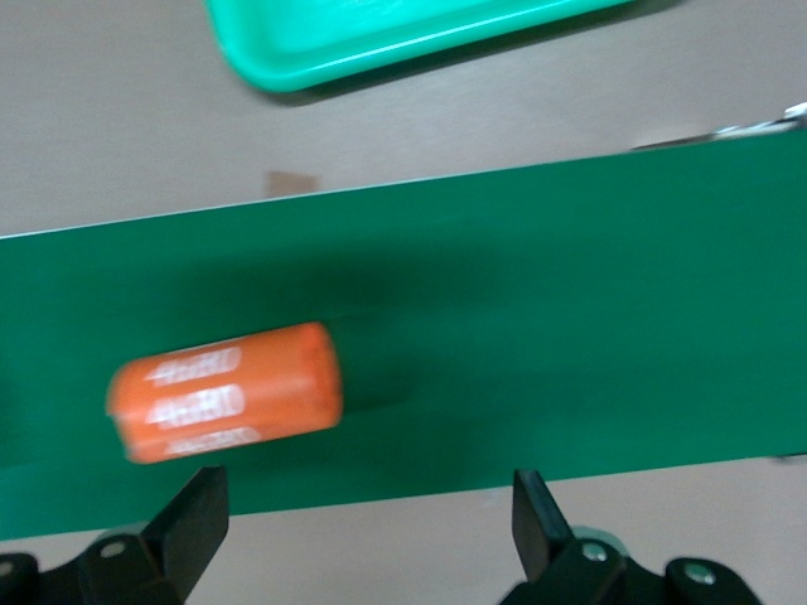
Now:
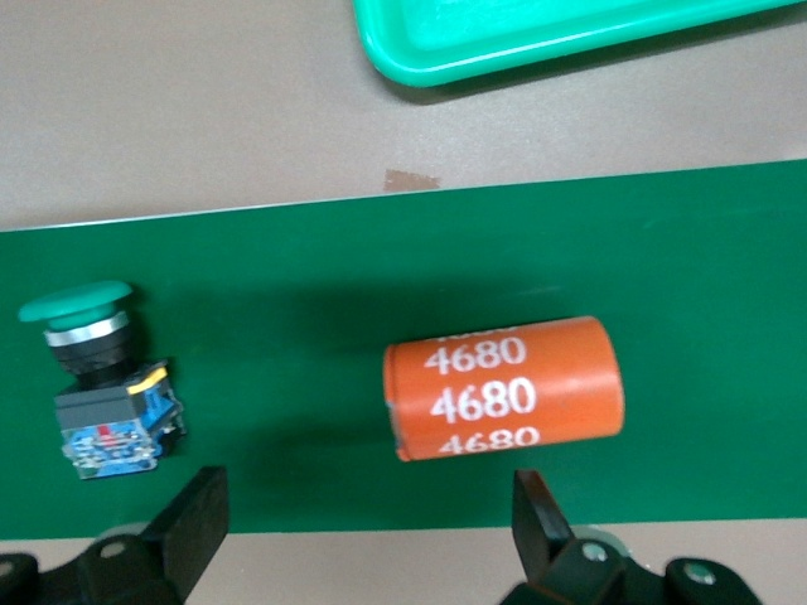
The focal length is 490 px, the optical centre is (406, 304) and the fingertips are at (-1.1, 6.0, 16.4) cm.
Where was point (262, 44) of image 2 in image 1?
[130, 51]
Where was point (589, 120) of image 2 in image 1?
[453, 114]
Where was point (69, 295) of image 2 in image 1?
out of view
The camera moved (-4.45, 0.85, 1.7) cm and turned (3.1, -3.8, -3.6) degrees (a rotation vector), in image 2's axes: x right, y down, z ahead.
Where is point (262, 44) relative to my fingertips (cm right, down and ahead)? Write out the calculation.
In image 1: (130, 51)
Lens distortion: small
With the camera's turn undone = (130, 51) rotated by (-3.1, 3.8, 3.6) degrees = (192, 77)
Disparity in x = 192 - 262 = -70 px
Pixels from centre = 192 - 406 = -214 px
Depth = (focal length · move right - pixels from centre · move ahead) / disparity = (490 · (-4.45) - (-214) · 1.7) / (-70) = (-2180.5 - (-363.8)) / (-70) = -1816.7 / (-70) = 26.0 cm
Right of the camera ≈ -7.7 cm
Down from the camera ≈ -14.0 cm
From the fingertips = (right, down, depth) - fingertips = (-7.7, -14.0, 26.0) - (-1.1, 6.0, 16.4) = (-6.6, -20.0, 9.6) cm
Would the fingertips close on that exact spot? no
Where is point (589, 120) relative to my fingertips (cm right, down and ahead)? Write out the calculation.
In image 1: (453, 114)
Lens distortion: small
With the camera's turn undone = (453, 114) rotated by (-3.1, 3.8, 3.6) degrees = (496, 147)
Disparity in x = 496 - 589 = -93 px
Pixels from centre = 496 - 406 = 90 px
Depth = (focal length · move right - pixels from centre · move ahead) / disparity = (490 · (-4.45) - 90 · 1.7) / (-93) = (-2180.5 - 153) / (-93) = -2333.5 / (-93) = 25.1 cm
Right of the camera = (x - centre x) · depth / focal length = (589 - 406) · 25.1 / 490 = 9.4 cm
Down from the camera = (y - centre y) · depth / focal length = (120 - 304) · 25.1 / 490 = -9.4 cm
From the fingertips = (right, down, depth) - fingertips = (9.4, -9.4, 25.1) - (-1.1, 6.0, 16.4) = (10.5, -15.4, 8.7) cm
Would the fingertips close on that exact spot? no
